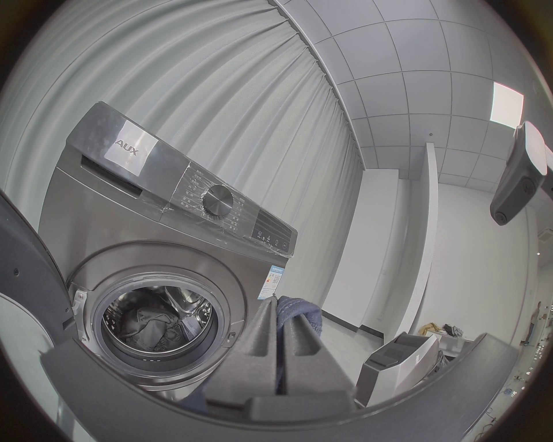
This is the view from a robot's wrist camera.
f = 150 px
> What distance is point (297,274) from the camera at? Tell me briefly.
The camera is separated from point (297,274) by 153.2 cm.
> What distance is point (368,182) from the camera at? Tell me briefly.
The camera is separated from point (368,182) by 277.1 cm.
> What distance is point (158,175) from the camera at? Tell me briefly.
The camera is separated from point (158,175) by 20.1 cm.
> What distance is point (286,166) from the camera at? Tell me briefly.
The camera is separated from point (286,166) by 115.6 cm.
